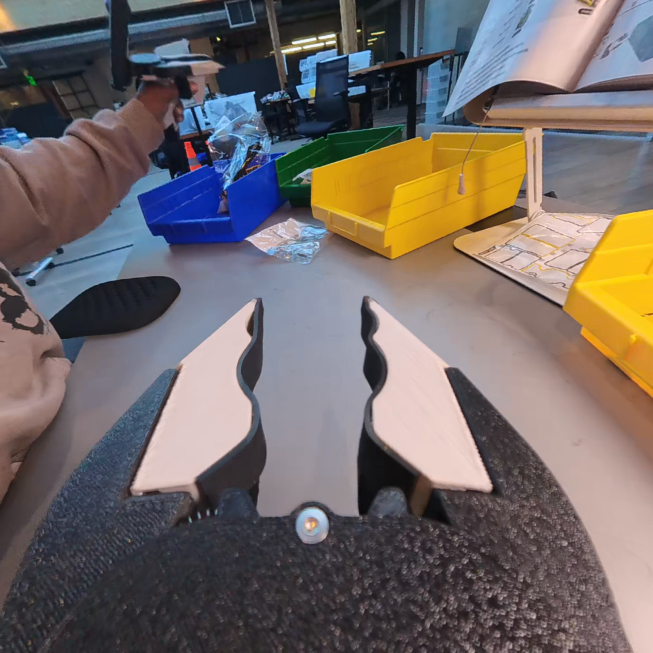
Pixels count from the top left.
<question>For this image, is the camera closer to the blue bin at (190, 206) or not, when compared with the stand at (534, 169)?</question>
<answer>No</answer>
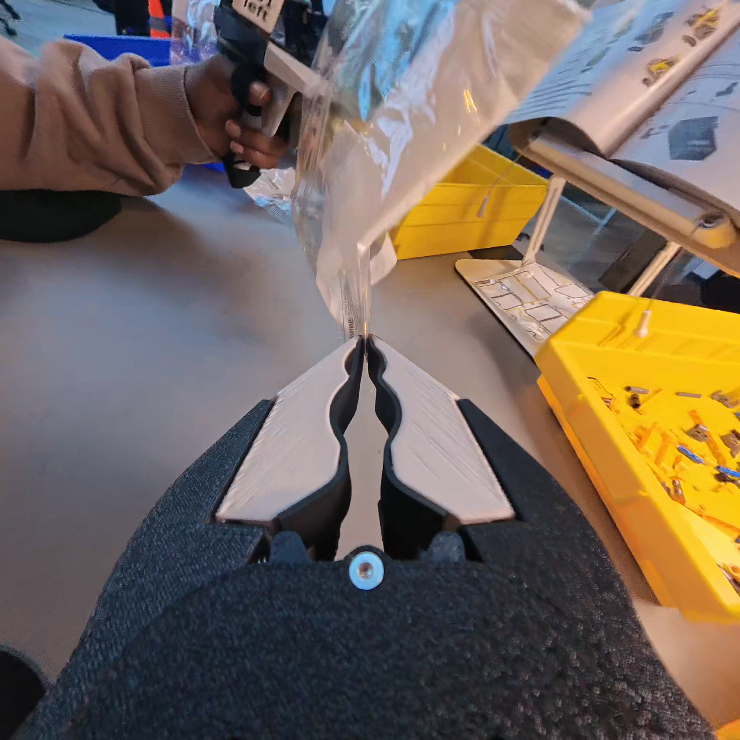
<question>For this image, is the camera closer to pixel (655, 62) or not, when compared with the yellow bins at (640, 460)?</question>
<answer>No</answer>
